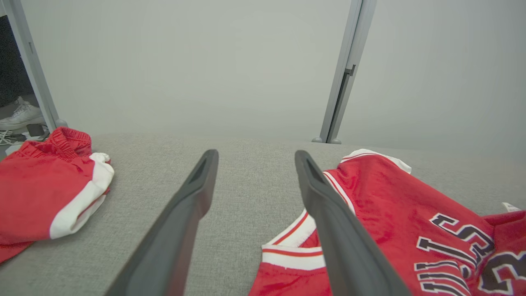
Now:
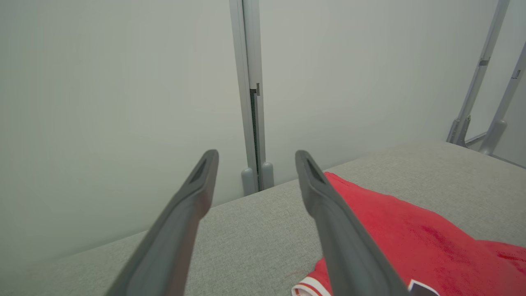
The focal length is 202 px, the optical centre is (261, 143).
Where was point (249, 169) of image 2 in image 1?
[319, 139]
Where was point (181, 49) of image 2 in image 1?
[303, 24]
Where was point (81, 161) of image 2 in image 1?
[209, 89]
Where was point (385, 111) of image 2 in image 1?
[474, 129]
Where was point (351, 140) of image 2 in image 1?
[426, 147]
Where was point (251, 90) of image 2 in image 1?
[346, 70]
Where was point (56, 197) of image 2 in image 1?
[186, 109]
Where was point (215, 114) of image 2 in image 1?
[310, 82]
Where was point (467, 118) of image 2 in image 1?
out of view
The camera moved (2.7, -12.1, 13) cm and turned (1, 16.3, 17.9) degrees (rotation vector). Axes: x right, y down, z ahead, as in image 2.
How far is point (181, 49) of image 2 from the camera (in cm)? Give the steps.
In image 1: (303, 24)
Lens distortion: small
Corrected for the turn = (303, 24) rotated by (-1, -16.3, -17.9) degrees = (208, 30)
Parallax in x = 208 - 181 = 27 px
Pixels from centre = 208 - 261 = -53 px
Depth = (focal length × move right - pixels from centre × move ahead) / parallax = (202 × 2.7 - (-53) × 13) / 27 = (545.4 - (-689)) / 27 = 1234.4 / 27 = 45.7 cm
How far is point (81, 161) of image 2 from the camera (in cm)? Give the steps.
In image 1: (209, 89)
Lens distortion: too large to triangulate
Depth ≈ 46.0 cm
